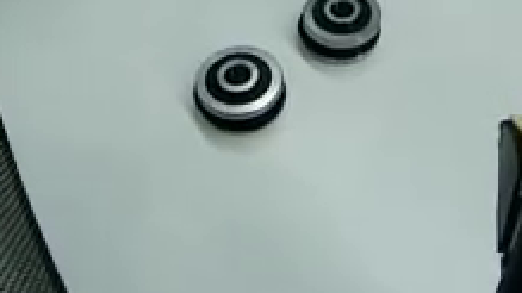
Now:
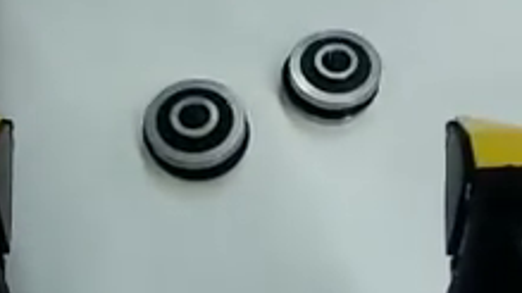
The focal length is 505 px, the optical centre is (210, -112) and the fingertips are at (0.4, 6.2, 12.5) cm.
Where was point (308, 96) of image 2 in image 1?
[324, 41]
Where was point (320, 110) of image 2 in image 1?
[336, 52]
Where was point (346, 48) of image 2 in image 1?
out of view
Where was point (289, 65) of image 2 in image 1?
[303, 19]
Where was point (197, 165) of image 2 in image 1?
[248, 116]
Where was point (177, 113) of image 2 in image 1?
[223, 75]
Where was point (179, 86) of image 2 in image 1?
[219, 54]
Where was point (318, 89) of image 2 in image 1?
[331, 33]
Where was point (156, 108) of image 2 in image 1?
[202, 75]
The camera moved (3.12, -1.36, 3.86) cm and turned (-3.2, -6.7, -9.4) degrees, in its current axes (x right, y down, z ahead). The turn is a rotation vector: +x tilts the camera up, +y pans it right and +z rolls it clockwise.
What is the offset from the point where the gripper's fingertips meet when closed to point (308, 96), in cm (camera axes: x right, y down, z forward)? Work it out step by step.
Same point in image 1: (324, 41)
Lens distortion: too large to triangulate
Depth by eye ≈ 19.8 cm
Right of the camera ≈ 4.1 cm
Down from the camera ≈ 8.8 cm
From the fingertips = (right, down, depth) − fingertips = (4.1, 8.8, 19.8) − (0.4, 6.2, 12.5) = (3.7, 2.6, 7.3) cm
If I closed now, would that point be between the fingertips? no
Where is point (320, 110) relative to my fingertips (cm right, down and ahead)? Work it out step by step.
Same point in image 1: (336, 52)
Lens distortion: too large to triangulate
Depth by eye ≈ 19.7 cm
Right of the camera ≈ 4.7 cm
Down from the camera ≈ 9.5 cm
From the fingertips = (right, down, depth) − fingertips = (4.7, 9.5, 19.7) − (0.4, 6.2, 12.5) = (4.3, 3.3, 7.2) cm
If I closed now, would that point be between the fingertips? no
